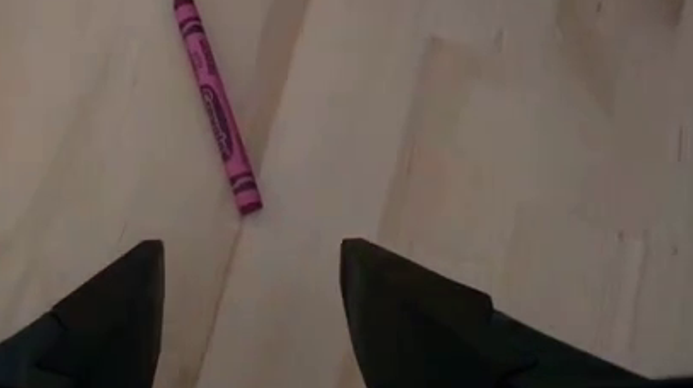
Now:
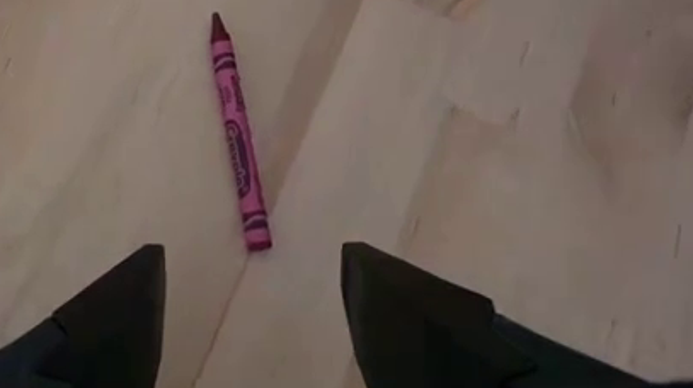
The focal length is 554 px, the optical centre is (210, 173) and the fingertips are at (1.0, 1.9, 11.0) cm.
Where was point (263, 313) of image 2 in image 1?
[263, 276]
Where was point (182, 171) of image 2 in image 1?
[163, 144]
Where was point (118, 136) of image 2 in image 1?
[94, 119]
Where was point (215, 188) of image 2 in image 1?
[198, 156]
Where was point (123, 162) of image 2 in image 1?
[103, 145]
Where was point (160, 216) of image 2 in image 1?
[148, 196]
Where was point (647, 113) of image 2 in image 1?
[636, 17]
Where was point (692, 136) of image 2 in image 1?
[685, 35]
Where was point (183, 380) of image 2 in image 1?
[192, 349]
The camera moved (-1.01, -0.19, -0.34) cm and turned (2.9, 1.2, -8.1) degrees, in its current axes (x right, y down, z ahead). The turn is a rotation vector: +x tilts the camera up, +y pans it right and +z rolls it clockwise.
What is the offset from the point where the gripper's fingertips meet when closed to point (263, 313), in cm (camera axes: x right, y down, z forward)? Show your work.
In image 1: (263, 276)
Lens distortion: small
Corrected for the turn = (263, 276) rotated by (-2.9, -1.2, 8.1) degrees = (235, 311)
Disparity in x = 235 - 263 = -28 px
Pixels from centre = 235 - 210 = 25 px
Depth = (focal length * move right - pixels from centre * move ahead) / disparity = (554 * (-1.01) - 25 * (-0.34)) / (-28) = (-559.54 - (-8.5)) / (-28) = -551.04 / (-28) = 19.7 cm
Right of the camera = (x - centre x) * depth / focal length = (263 - 210) * 19.7 / 554 = 1.9 cm
Down from the camera = (y - centre y) * depth / focal length = (313 - 173) * 19.7 / 554 = 5.0 cm
Offset = (right, down, depth) - fingertips = (1.9, 5.0, 19.7) - (1.0, 1.9, 11.0) = (0.9, 3.1, 8.7) cm
Between the fingers? no
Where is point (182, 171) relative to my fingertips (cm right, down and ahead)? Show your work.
In image 1: (163, 144)
Lens distortion: small
Corrected for the turn = (163, 144) rotated by (-2.9, -1.2, 8.1) degrees = (154, 165)
Disparity in x = 154 - 182 = -28 px
Pixels from centre = 154 - 210 = -56 px
Depth = (focal length * move right - pixels from centre * move ahead) / disparity = (554 * (-1.01) - (-56) * (-0.34)) / (-28) = (-559.54 - 19.04) / (-28) = -578.58 / (-28) = 20.7 cm
Right of the camera = (x - centre x) * depth / focal length = (182 - 210) * 20.7 / 554 = -1.0 cm
Down from the camera = (y - centre y) * depth / focal length = (171 - 173) * 20.7 / 554 = -0.1 cm
Offset = (right, down, depth) - fingertips = (-1.0, -0.1, 20.7) - (1.0, 1.9, 11.0) = (-2.0, -2.0, 9.7) cm
Between the fingers? no
